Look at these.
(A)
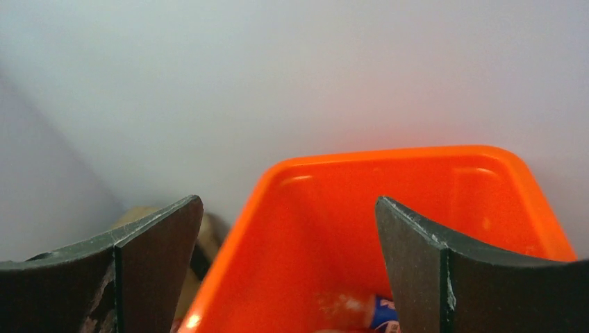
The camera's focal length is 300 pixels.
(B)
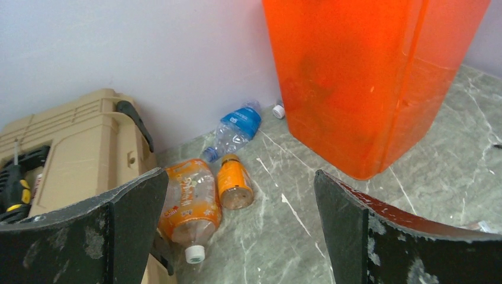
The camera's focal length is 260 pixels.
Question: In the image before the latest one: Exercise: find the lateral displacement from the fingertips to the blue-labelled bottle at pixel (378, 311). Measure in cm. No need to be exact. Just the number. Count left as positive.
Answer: -13

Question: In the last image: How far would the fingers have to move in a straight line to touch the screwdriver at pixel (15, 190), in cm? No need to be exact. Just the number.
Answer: 34

